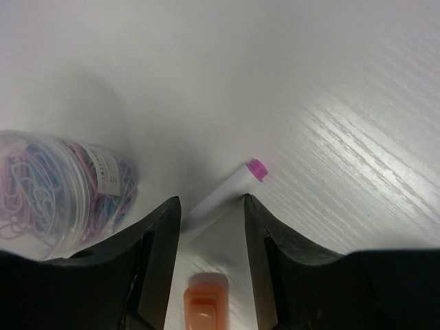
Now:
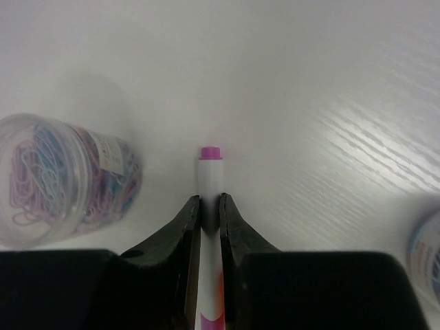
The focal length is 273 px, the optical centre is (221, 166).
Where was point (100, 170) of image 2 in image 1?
[97, 193]
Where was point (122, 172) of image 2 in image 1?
[119, 193]
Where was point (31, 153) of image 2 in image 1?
[21, 166]
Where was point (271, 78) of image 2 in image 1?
[280, 108]
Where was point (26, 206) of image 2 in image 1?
[13, 218]
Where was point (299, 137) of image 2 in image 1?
[301, 171]
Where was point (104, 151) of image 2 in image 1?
[101, 171]
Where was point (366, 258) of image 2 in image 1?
on the gripper
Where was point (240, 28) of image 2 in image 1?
[254, 50]
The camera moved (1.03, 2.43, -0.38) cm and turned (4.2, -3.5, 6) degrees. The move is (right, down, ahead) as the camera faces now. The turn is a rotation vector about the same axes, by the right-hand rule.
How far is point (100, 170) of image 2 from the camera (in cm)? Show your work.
In image 1: (97, 193)
Lens distortion: small
Without the rotation = (97, 193) rotated by (-4.2, 3.5, -6) degrees = (120, 224)
Shift in y = 224 − 170 = 54 px
Pixels from centre = 224 − 166 = 58 px
Depth = (focal length × move down − pixels from centre × move ahead) ÷ shift = (273 × 2.43 − 58 × (-0.38)) ÷ 54 = (663.39 − (-22.04)) ÷ 54 = 685.43 ÷ 54 = 12.7 cm
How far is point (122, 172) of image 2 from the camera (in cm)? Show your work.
In image 1: (119, 193)
Lens distortion: small
Without the rotation = (119, 193) rotated by (-4.2, 3.5, -6) degrees = (141, 222)
Shift in y = 222 − 172 = 50 px
Pixels from centre = 222 − 166 = 56 px
Depth = (focal length × move down − pixels from centre × move ahead) ÷ shift = (273 × 2.43 − 56 × (-0.38)) ÷ 50 = (663.39 − (-21.28)) ÷ 50 = 684.67 ÷ 50 = 13.7 cm
